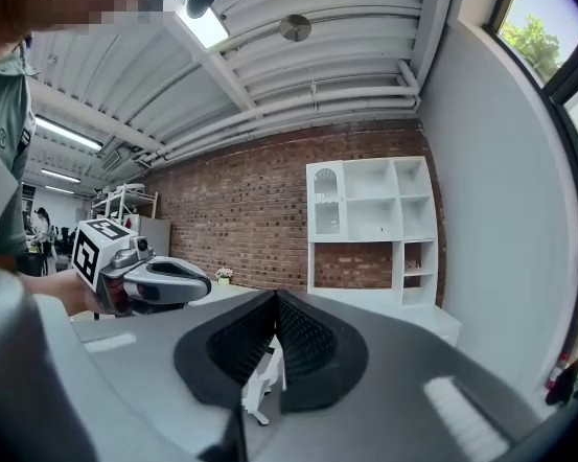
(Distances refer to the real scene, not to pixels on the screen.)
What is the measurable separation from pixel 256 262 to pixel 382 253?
3.979ft

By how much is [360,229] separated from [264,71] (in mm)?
1733

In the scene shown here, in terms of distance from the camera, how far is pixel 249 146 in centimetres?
172.4

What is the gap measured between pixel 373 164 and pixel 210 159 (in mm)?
1974

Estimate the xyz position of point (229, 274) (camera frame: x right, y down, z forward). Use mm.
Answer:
(-649, 487, 1662)

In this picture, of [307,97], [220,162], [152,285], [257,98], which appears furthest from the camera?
[220,162]

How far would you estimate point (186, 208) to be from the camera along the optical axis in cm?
196.0

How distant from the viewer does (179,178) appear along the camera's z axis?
2044 millimetres

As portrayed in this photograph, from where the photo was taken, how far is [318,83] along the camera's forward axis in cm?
120.3

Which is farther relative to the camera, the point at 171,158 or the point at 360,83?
the point at 171,158

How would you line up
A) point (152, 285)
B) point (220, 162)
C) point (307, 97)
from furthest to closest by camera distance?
point (220, 162)
point (307, 97)
point (152, 285)

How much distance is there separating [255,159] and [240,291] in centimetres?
145.0

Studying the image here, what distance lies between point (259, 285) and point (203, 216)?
1119 millimetres

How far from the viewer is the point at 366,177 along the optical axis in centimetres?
130.3

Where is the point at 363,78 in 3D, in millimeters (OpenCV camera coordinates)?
(790, -1515, 1109)

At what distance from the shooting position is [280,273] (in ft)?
5.136

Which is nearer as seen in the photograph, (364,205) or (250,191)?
(364,205)

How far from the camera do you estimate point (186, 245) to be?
1932mm

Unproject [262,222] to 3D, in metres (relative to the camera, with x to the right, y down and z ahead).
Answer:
(-0.273, -0.092, 1.635)

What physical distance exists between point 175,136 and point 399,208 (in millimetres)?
3023

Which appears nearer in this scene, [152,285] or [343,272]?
[152,285]

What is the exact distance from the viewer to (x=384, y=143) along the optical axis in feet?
4.304

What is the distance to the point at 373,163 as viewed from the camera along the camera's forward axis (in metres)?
1.135
